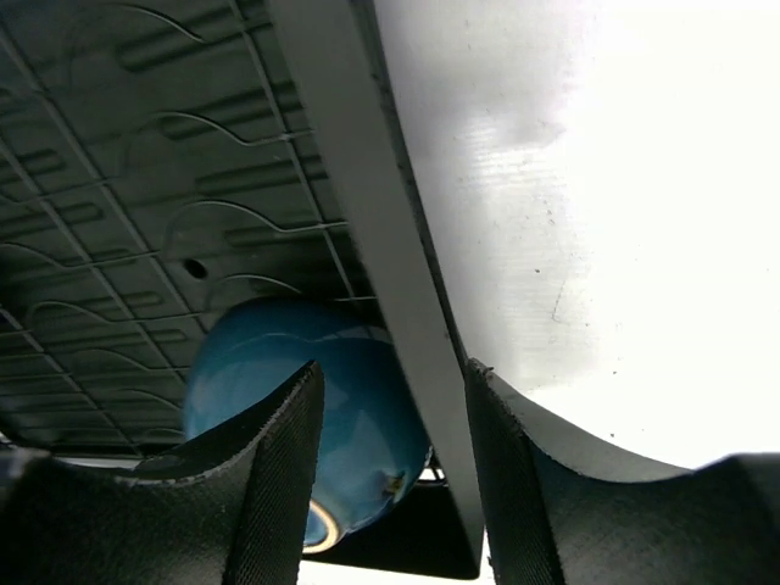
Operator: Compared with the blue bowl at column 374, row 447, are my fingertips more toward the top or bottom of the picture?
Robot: top
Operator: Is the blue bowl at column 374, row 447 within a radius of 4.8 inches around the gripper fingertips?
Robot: yes
